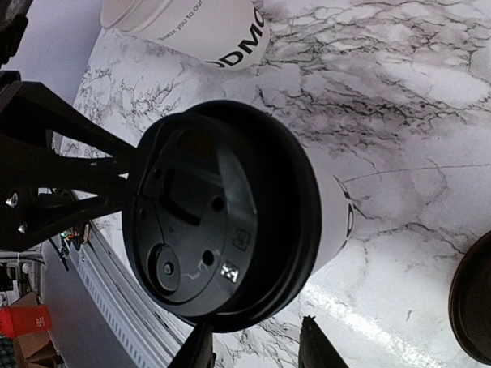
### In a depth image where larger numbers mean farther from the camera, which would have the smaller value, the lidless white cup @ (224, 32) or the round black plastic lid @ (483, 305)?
the round black plastic lid

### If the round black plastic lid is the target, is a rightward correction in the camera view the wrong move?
no

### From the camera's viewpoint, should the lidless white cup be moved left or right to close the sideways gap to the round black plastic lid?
right

